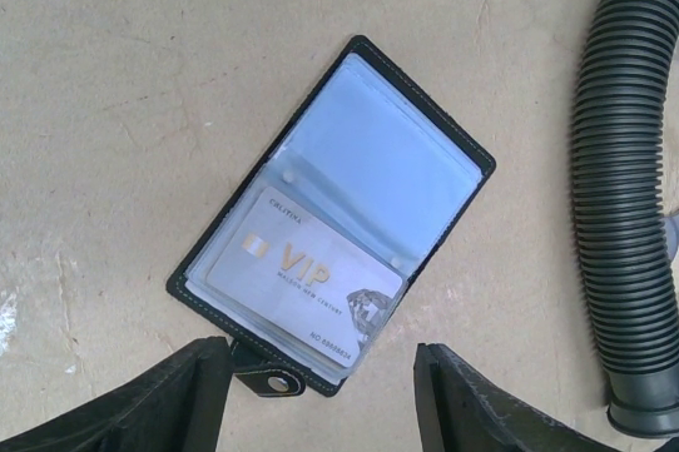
| the greyish card span across | 5.4 cm |
